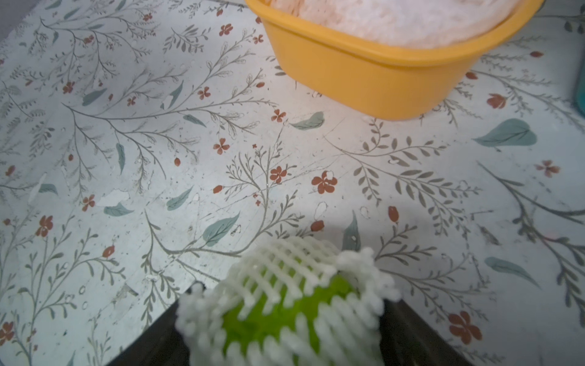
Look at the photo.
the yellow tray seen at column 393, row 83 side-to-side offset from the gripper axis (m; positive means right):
0.05
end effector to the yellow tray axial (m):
0.06
